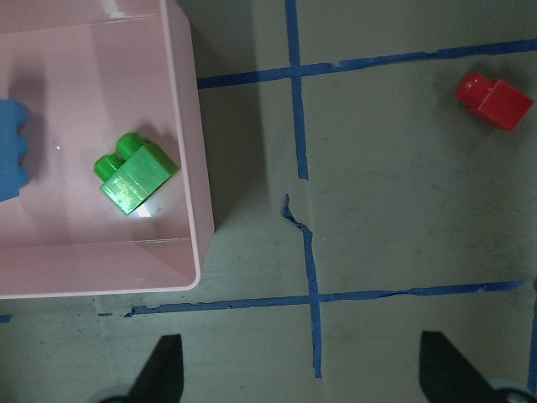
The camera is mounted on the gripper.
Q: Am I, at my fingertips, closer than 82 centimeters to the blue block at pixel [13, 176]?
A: yep
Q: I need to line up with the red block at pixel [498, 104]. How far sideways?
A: Probably 18.7 centimeters to the right.
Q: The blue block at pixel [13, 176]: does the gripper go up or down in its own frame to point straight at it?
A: It's up.
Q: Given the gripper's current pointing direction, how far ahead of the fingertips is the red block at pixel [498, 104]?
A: 19.5 centimeters along the approach axis.
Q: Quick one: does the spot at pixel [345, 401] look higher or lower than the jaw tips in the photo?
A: The spot at pixel [345, 401] is lower in the photo.
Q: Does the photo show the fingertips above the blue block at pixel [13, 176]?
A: Nope.
